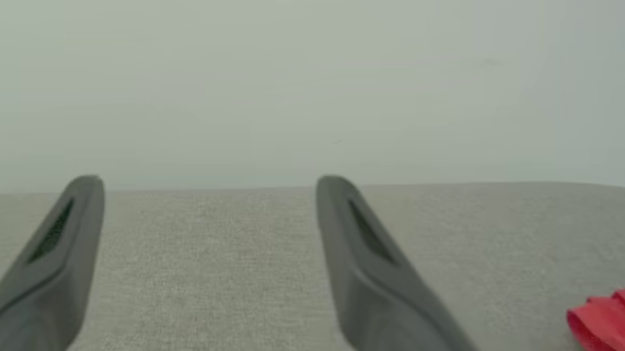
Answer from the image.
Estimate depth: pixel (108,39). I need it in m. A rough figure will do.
The camera sees pixel (108,39) at a depth of 0.58 m.
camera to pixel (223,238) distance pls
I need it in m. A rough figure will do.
Along the camera's viewing axis, pixel (223,238) is 0.40 m out.
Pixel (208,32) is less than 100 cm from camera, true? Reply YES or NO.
YES
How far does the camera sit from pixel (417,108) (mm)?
From where the picture was taken, pixel (417,108) is about 647 mm away.
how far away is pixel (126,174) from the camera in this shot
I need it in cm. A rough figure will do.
Looking through the camera, pixel (126,174) is about 65 cm away.
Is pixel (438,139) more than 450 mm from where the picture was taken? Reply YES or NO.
YES
